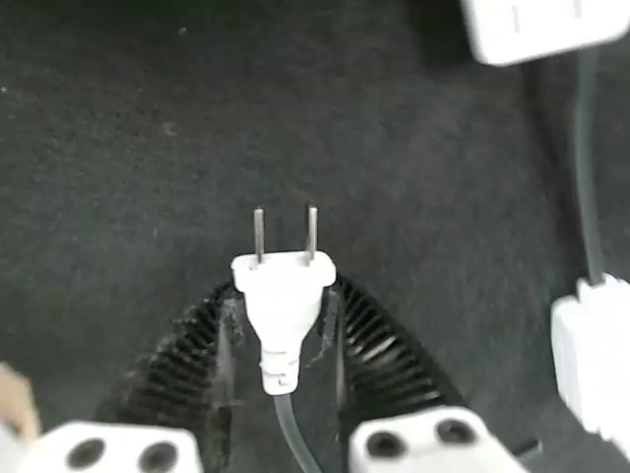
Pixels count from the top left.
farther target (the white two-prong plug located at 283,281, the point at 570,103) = The point at 570,103
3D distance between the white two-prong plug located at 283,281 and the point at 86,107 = 71 millimetres
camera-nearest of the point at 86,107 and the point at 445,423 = The point at 445,423
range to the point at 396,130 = 135 millimetres
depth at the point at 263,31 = 119 millimetres
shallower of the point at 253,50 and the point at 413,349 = The point at 413,349
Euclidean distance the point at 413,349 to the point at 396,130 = 67 millimetres
